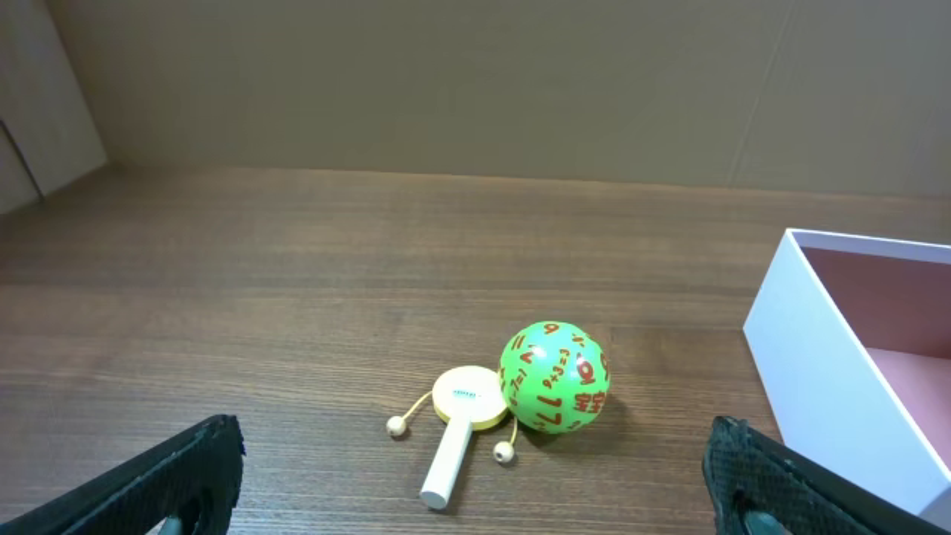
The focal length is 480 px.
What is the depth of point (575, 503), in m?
0.26
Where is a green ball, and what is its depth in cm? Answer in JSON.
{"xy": [553, 364], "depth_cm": 26.4}
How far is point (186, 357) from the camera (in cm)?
35.0
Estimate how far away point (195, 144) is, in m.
0.64
